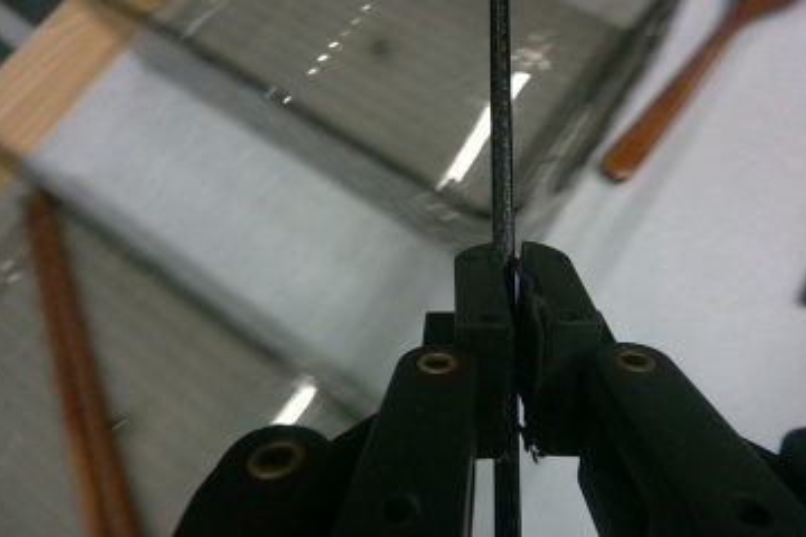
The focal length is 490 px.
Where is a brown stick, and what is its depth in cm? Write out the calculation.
Position in the image: (66, 336)
Opposite edges: (55, 373), (96, 362)
Size in pixels = sqrt((96 - 55)^2 + (373 - 362)^2) = 42 px
Actual size ≈ 2.0 cm
Distance from the camera = focal length * actual size / size in pixels = 490 * 2.0 / 42 = 23.3 cm
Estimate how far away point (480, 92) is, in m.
0.248
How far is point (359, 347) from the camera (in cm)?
21.8
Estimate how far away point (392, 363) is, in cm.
21.5
